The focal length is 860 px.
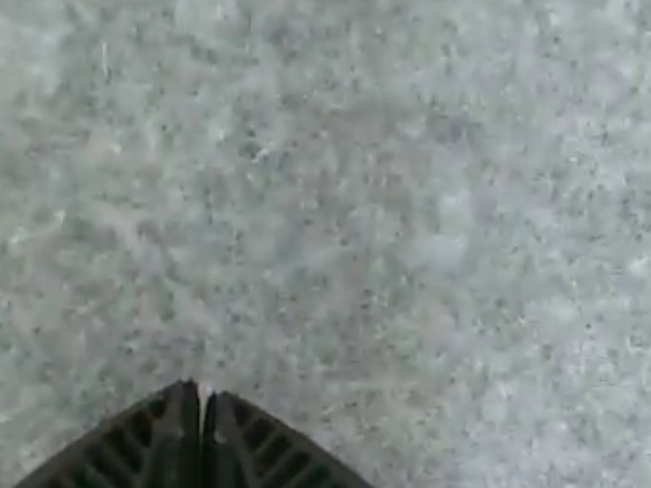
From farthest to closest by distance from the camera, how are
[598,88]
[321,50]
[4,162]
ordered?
1. [598,88]
2. [321,50]
3. [4,162]

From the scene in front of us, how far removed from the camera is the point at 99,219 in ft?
0.445

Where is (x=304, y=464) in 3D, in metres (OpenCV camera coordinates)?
(-0.003, 0.029, 0.112)

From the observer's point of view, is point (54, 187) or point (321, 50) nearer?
point (54, 187)

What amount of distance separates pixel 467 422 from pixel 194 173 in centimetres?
6.6

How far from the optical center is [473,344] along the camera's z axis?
0.160 metres

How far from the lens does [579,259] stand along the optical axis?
6.69 inches

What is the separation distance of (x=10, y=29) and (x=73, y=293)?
0.043 m

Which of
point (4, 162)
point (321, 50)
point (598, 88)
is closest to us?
point (4, 162)

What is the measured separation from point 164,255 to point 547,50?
8.5cm

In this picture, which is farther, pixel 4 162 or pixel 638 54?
pixel 638 54

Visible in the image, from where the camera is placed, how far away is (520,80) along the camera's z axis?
0.554 feet

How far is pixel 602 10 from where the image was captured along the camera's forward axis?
17.8cm

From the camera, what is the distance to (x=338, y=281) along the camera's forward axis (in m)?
0.151

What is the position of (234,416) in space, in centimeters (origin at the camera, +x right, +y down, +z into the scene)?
(-1.3, 2.4, 11.9)

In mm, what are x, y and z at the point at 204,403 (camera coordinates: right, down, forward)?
(-20, 26, 137)

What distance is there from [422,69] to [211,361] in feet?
0.217

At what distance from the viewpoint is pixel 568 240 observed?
6.67 inches

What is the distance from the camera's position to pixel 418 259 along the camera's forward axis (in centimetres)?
15.7

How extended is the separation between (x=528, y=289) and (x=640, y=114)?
0.144 feet

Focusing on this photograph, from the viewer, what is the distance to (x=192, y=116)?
14.3 centimetres

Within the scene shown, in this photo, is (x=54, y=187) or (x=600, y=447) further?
(x=600, y=447)

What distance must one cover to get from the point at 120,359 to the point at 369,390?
4.4 cm
